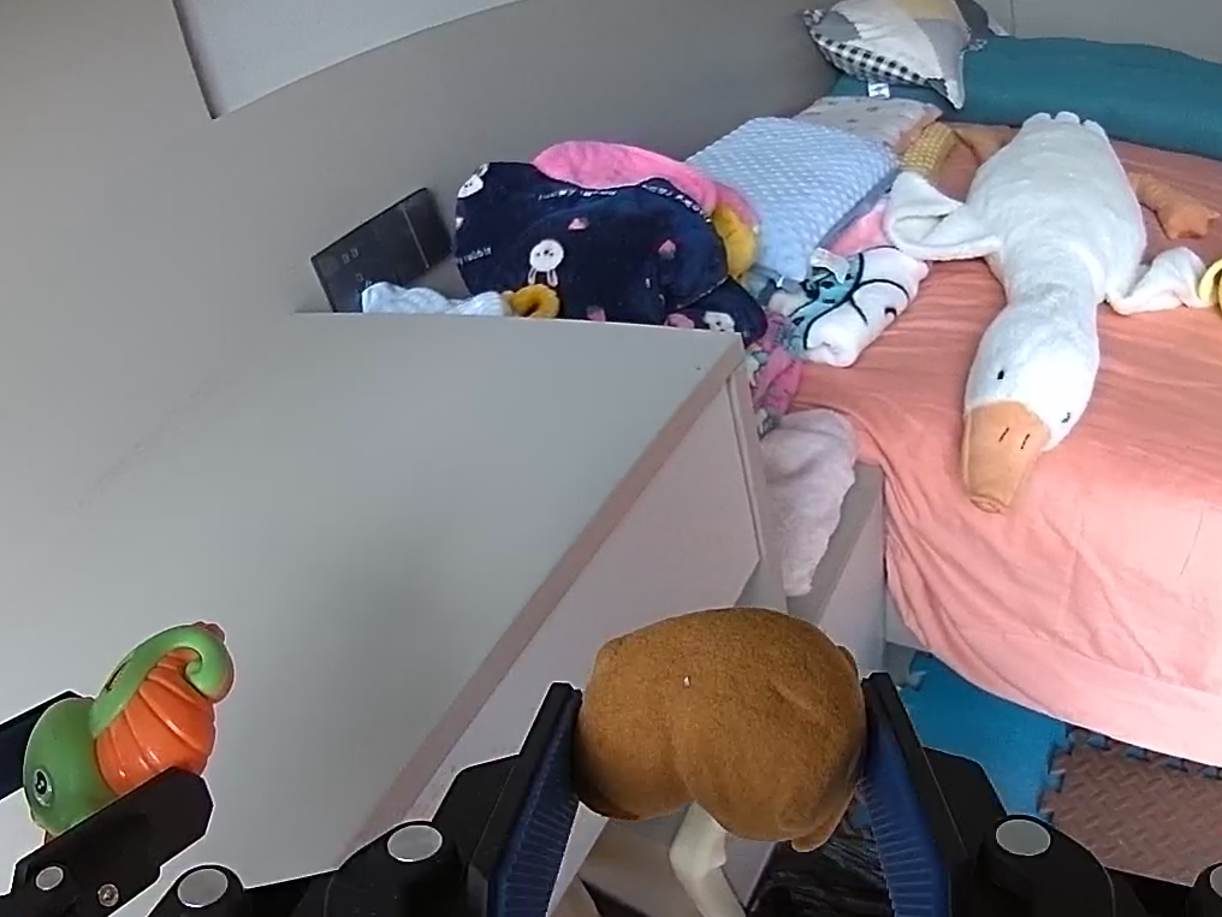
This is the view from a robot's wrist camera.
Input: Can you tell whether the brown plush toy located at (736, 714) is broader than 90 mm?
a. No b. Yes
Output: a. No
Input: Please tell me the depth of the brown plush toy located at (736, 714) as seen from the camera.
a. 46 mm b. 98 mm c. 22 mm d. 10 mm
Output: b. 98 mm
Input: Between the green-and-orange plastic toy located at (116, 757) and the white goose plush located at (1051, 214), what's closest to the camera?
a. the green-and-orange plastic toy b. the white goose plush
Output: a. the green-and-orange plastic toy
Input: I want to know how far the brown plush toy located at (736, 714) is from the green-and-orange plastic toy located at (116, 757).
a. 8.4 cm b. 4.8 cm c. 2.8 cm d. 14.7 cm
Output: d. 14.7 cm
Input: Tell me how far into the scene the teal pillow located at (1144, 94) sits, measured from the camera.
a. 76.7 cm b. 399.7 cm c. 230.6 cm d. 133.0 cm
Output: d. 133.0 cm
